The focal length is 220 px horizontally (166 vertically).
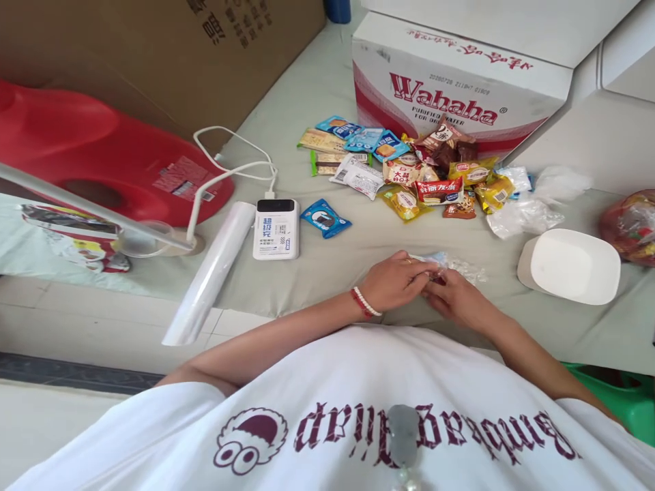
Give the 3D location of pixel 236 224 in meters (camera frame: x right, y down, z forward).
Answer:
(-0.146, -0.048, 0.446)

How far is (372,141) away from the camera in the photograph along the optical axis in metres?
0.441

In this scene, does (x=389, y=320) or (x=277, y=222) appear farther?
(x=277, y=222)

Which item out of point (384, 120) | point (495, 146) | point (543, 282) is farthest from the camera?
point (384, 120)

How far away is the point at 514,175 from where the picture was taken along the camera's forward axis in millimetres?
365

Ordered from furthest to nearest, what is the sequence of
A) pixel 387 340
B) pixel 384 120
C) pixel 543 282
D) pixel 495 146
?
pixel 384 120
pixel 495 146
pixel 543 282
pixel 387 340

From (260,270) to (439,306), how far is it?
0.319m

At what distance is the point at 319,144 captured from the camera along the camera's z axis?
471 millimetres

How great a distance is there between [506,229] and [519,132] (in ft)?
0.766

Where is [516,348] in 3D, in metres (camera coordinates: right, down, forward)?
(0.251, 0.190, 0.230)

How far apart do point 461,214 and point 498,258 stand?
14.3 centimetres

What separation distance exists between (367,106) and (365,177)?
0.607 feet

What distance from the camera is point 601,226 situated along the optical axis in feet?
0.992

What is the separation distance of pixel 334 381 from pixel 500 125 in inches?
21.02

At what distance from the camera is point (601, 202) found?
0.332m

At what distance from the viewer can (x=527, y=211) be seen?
35.2 centimetres

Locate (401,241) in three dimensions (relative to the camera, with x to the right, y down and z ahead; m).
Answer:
(0.144, -0.011, 0.409)

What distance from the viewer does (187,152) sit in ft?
1.289

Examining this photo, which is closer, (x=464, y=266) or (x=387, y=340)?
(x=387, y=340)

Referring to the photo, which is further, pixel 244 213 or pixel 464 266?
pixel 244 213

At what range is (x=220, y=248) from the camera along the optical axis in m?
0.439

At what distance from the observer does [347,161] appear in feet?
1.396

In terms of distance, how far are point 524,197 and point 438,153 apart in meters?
0.237
